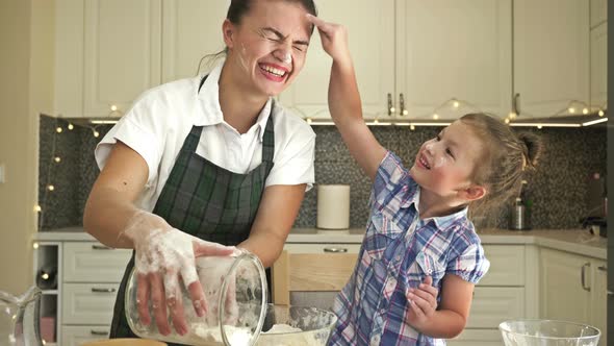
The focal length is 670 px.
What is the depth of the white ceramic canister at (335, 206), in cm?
351.6
